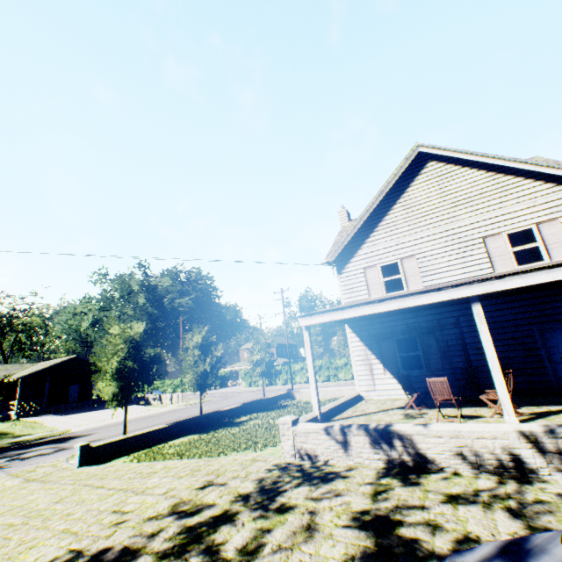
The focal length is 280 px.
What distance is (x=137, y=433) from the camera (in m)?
14.7

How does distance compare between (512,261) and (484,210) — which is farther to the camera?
(484,210)

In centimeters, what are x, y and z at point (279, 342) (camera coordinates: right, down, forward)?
(-30, 1431, 6494)

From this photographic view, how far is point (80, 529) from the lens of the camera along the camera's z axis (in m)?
5.16

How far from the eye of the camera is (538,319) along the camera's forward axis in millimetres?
10344

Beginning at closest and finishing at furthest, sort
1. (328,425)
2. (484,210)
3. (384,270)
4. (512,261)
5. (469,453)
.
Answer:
1. (469,453)
2. (328,425)
3. (512,261)
4. (484,210)
5. (384,270)

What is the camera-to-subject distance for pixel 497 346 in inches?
425

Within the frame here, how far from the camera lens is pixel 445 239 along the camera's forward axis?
490 inches

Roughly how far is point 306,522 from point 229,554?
1.25 metres

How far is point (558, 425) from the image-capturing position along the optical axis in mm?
5086

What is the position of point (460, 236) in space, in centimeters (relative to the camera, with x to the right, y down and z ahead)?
(777, -192, 1216)

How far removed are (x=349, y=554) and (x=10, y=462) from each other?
1974cm

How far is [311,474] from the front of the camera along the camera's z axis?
6289 millimetres

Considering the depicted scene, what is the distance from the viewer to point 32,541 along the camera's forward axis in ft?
16.7

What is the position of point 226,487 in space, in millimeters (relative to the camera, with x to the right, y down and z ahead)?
(-1190, 4485, 6094)

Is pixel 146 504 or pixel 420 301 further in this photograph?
pixel 420 301

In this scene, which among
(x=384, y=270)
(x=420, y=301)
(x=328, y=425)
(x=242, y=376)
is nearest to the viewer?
(x=328, y=425)

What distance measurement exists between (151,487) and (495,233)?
14660 millimetres

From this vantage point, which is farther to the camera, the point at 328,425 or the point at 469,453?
the point at 328,425

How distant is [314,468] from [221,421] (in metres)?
15.0

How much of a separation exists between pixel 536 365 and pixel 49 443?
27307mm

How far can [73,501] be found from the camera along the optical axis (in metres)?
7.11

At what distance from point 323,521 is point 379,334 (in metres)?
9.62
